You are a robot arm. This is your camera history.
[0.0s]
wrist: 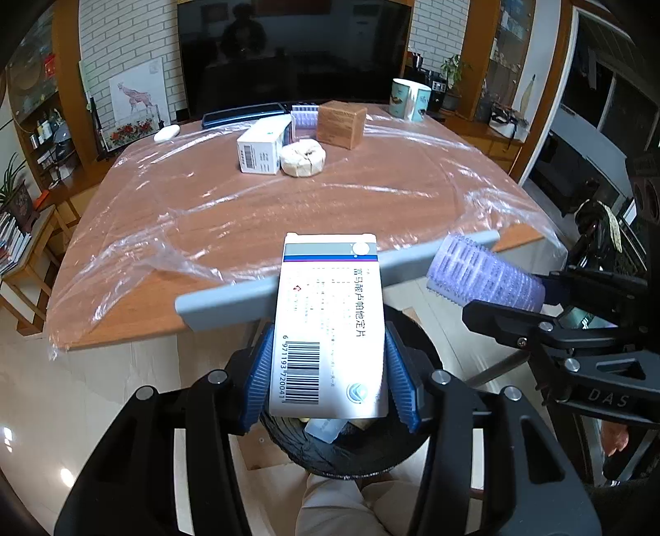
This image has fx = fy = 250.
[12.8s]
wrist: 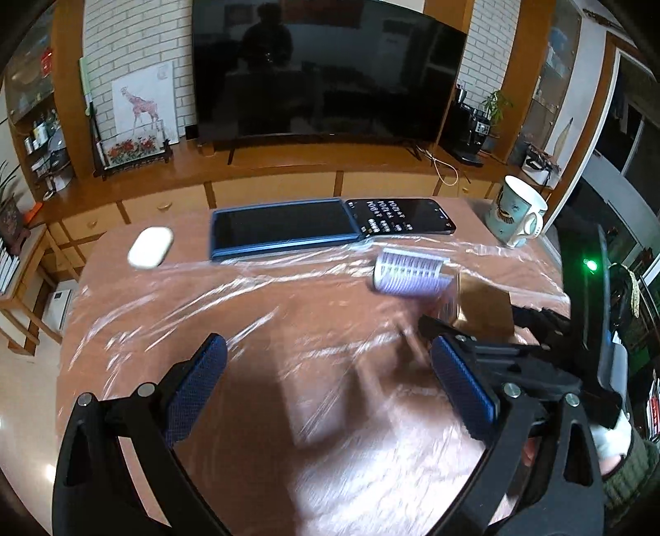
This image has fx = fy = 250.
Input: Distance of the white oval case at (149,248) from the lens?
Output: 0.222 m
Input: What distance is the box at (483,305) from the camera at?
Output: 0.168 m
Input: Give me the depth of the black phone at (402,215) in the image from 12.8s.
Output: 0.306 m
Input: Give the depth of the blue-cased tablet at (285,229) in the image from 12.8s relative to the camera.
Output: 0.256 m
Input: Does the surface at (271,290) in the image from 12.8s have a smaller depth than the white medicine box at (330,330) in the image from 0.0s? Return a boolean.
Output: false
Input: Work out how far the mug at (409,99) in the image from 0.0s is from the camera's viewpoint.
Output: 0.406 m
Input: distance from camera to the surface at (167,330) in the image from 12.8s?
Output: 0.185 m
